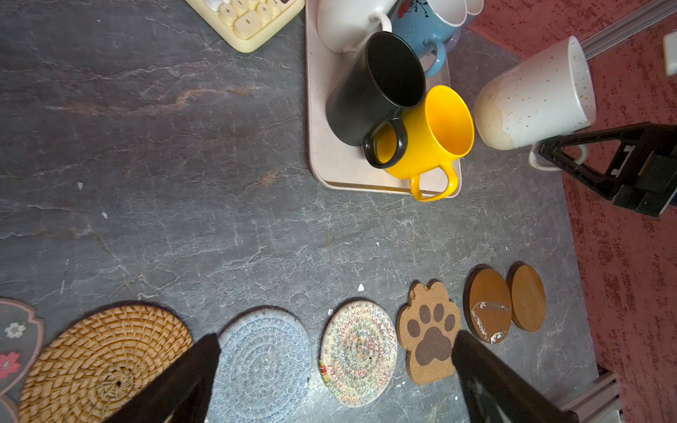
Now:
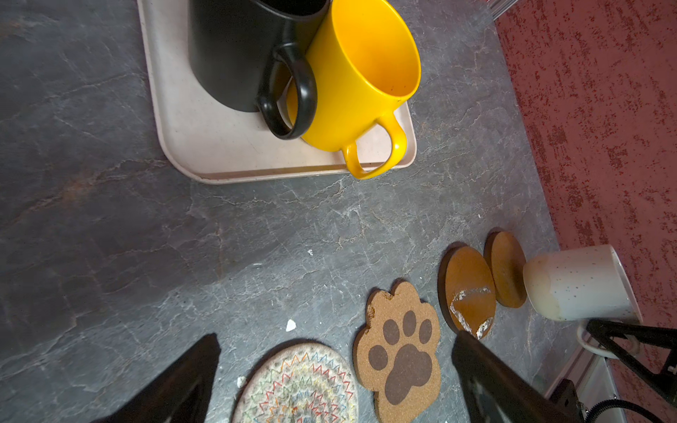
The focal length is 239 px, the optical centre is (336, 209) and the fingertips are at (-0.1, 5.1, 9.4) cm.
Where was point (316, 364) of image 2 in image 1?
[374, 317]
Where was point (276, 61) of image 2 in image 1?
[383, 123]
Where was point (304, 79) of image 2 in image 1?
[401, 136]
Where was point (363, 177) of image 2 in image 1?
[421, 200]
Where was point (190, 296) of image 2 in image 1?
[310, 252]
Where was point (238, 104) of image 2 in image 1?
[348, 141]
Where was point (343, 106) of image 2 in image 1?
[418, 154]
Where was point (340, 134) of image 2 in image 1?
[411, 169]
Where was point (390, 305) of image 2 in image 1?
[426, 295]
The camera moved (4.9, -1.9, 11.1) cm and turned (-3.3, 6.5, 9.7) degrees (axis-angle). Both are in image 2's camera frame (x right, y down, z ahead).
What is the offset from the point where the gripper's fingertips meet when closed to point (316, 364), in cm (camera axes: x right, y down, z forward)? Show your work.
In image 1: (374, 317)
Lens distortion: small
Corrected for the turn = (374, 317) rotated by (3.3, -6.5, -9.7) degrees = (362, 294)
Shift in y = 294 - 364 = -70 px
Pixels from centre = 294 - 209 = 85 px
Depth = (focal length * move down - pixels from centre * move ahead) / shift = (239 * (-1.9) - 85 * 11.1) / (-70) = (-454.1 - 943.5) / (-70) = -1397.6 / (-70) = 20.0 cm
Right of the camera ~ -1.7 cm
Down from the camera ~ 12.1 cm
Offset = (right, down, depth) - fingertips = (-1.7, 12.1, 20.0) - (-0.1, 5.1, 9.4) = (-1.6, 7.0, 10.6) cm
If I closed now, would that point be between the fingertips? no
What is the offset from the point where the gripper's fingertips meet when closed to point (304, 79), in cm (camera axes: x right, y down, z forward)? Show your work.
In image 1: (401, 136)
Lens distortion: small
Corrected for the turn = (401, 136) rotated by (3.3, -6.5, -9.7) degrees = (360, 115)
Shift in x = 360 - 304 = 56 px
Pixels from centre = 360 - 336 = 24 px
Depth = (focal length * move right - pixels from centre * move ahead) / shift = (239 * 4.9 - 24 * 11.1) / 56 = (1171.1 - 266.4) / 56 = 904.7 / 56 = 16.2 cm
Right of the camera ~ -2.1 cm
Down from the camera ~ -8.3 cm
Offset = (right, down, depth) - fingertips = (-2.1, -8.3, 16.2) - (-0.1, 5.1, 9.4) = (-2.0, -13.4, 6.8) cm
If I closed now, would that point be between the fingertips? no
